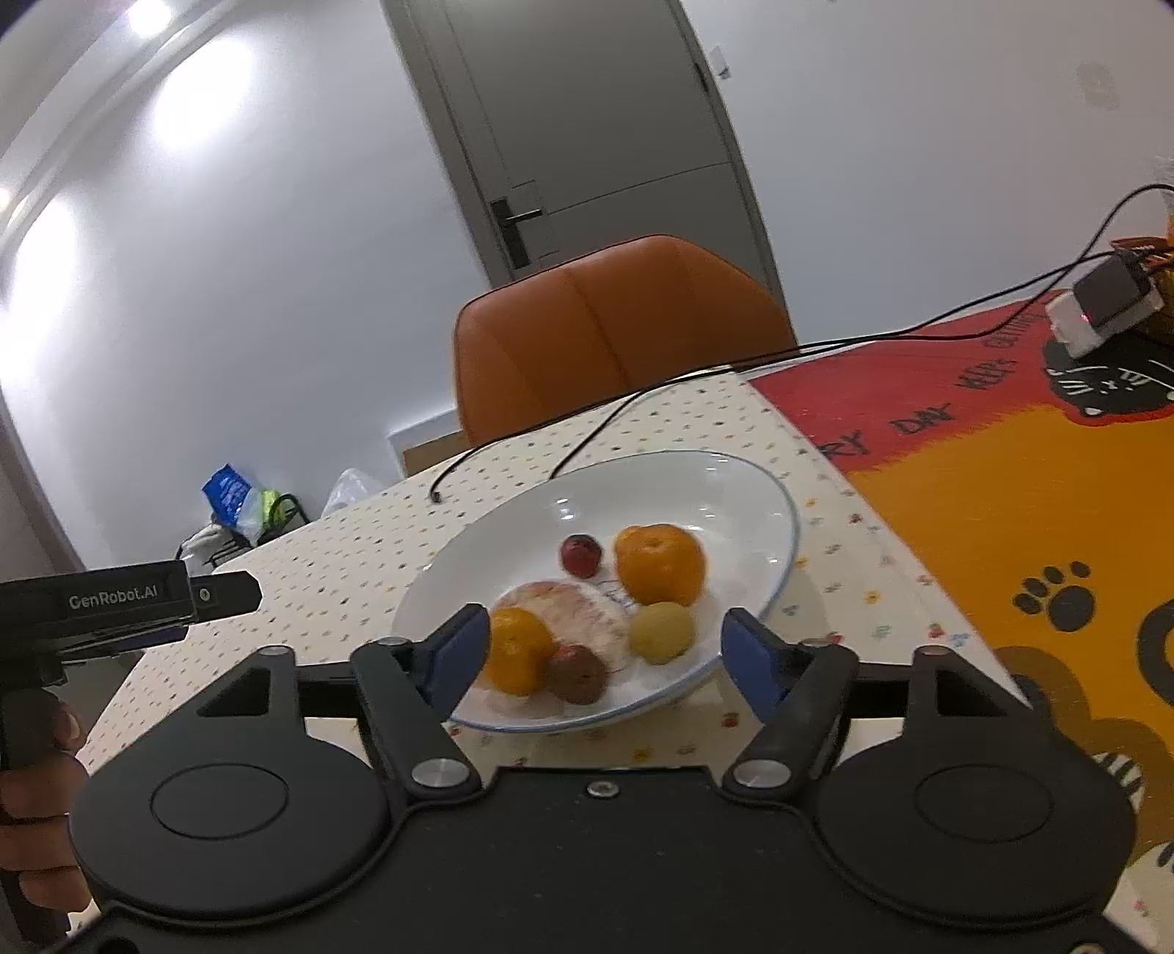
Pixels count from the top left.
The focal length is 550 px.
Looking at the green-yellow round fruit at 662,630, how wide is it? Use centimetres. 2.7 cm
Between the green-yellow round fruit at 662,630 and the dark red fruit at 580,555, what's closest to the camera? The green-yellow round fruit
